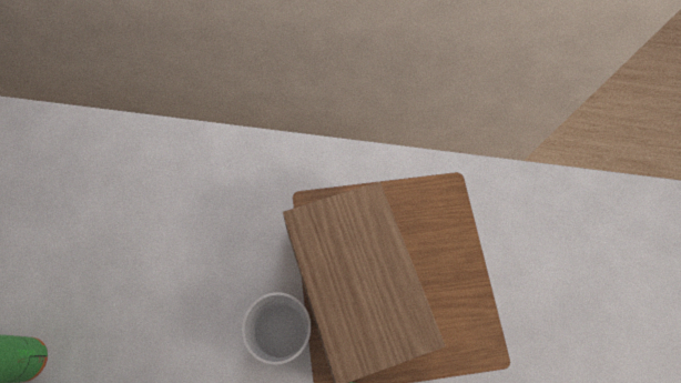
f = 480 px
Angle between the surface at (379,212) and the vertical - 90 deg
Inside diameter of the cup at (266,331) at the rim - 0.074m
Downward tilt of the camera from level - 71 deg
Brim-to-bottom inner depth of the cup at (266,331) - 0.063m
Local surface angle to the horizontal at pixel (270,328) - 0 deg
